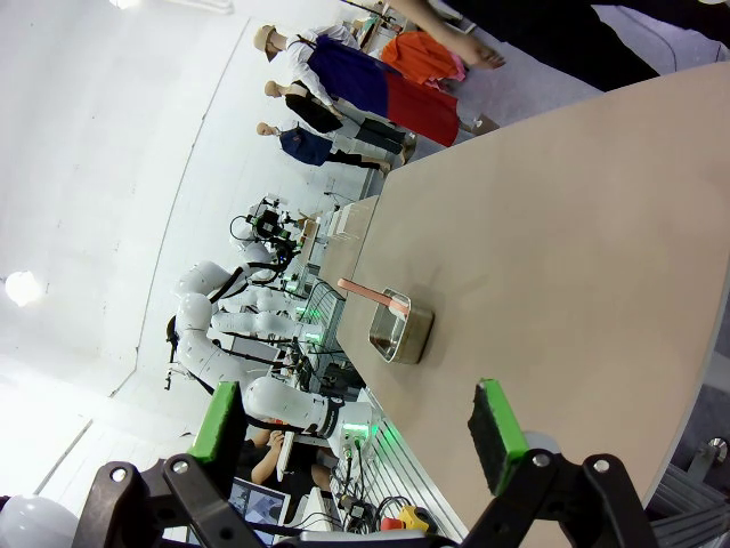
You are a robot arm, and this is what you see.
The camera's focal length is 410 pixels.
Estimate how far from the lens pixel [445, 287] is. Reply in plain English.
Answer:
The camera sees pixel [445, 287] at a depth of 75.3 centimetres.
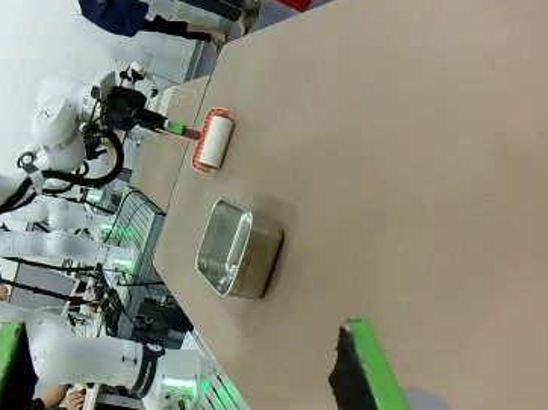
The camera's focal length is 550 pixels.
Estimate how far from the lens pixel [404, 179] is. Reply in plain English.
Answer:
The camera sees pixel [404, 179] at a depth of 56.1 centimetres.
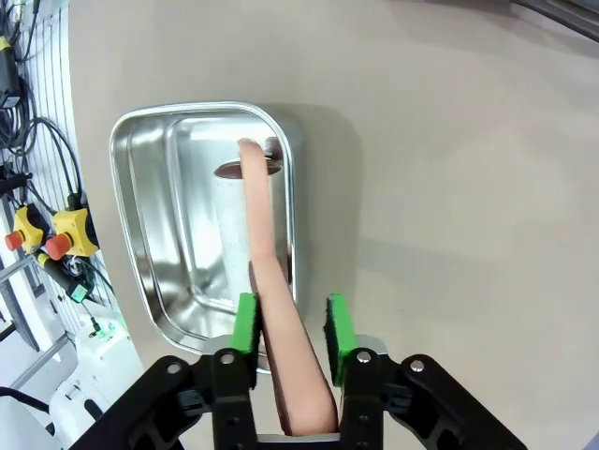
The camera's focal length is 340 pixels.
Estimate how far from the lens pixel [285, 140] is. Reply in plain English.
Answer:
The camera sees pixel [285, 140] at a depth of 16.3 centimetres.
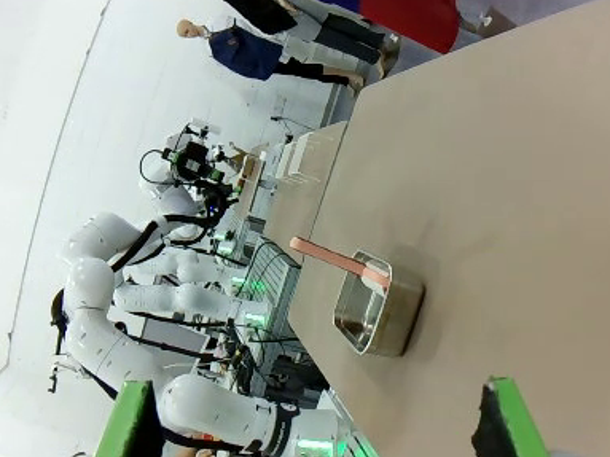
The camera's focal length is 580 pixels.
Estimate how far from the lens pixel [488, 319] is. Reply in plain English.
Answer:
The camera sees pixel [488, 319] at a depth of 58.8 centimetres.
